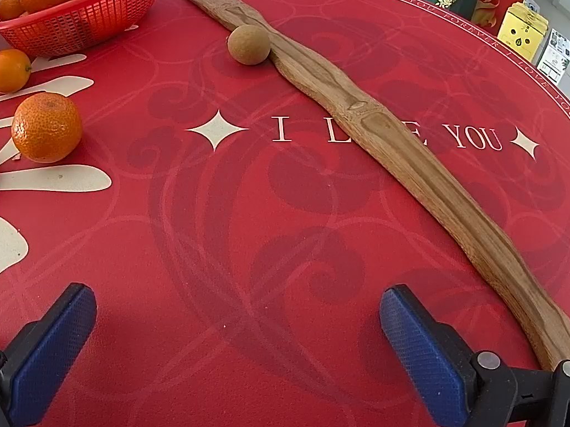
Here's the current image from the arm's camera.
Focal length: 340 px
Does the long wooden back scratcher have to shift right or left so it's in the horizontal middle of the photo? left
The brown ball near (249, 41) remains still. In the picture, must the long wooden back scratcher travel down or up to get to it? up
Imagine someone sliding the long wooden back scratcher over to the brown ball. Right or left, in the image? left
